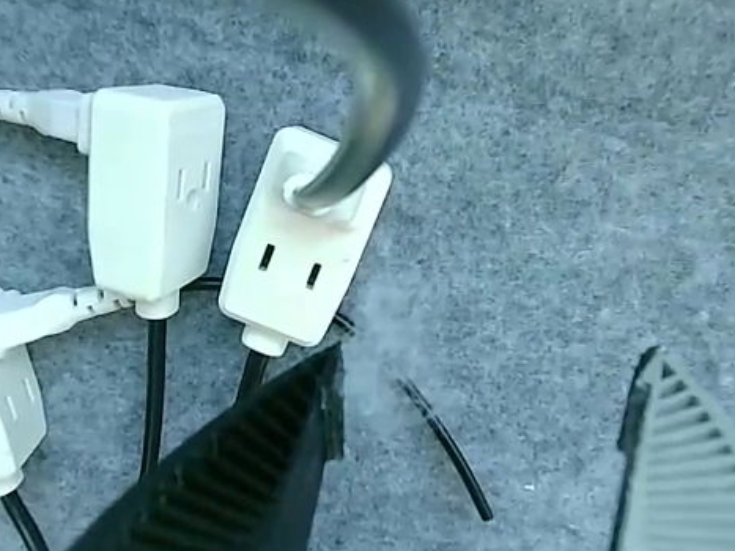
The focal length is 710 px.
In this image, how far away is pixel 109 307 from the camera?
0.614 ft

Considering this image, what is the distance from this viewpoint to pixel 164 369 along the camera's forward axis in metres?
0.191

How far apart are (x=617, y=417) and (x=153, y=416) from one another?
12.7cm

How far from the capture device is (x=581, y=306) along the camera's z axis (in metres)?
0.185

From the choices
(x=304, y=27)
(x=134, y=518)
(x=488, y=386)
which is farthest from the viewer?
(x=488, y=386)

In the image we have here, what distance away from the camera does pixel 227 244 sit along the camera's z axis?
190mm

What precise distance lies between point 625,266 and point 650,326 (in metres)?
0.018

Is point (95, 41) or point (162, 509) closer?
point (162, 509)

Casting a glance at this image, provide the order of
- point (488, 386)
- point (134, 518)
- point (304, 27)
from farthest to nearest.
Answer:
point (488, 386) → point (304, 27) → point (134, 518)

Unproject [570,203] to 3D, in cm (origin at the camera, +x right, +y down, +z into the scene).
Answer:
(5.1, -1.8, 17.8)

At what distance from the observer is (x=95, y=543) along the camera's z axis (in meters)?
0.083

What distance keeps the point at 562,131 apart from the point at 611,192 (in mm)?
20

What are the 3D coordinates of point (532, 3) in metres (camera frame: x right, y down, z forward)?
(0.039, -0.064, 0.166)

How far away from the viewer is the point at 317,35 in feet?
0.568

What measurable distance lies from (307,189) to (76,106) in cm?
5.6

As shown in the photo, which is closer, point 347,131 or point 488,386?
point 347,131

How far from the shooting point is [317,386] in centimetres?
12.0

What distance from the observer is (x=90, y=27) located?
0.178 metres

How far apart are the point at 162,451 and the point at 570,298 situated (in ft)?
0.411

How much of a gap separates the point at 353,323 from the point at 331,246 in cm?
3.5

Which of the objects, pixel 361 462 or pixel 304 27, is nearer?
pixel 304 27

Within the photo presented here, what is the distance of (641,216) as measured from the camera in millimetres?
177

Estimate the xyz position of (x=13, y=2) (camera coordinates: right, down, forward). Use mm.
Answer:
(-88, -68, 178)
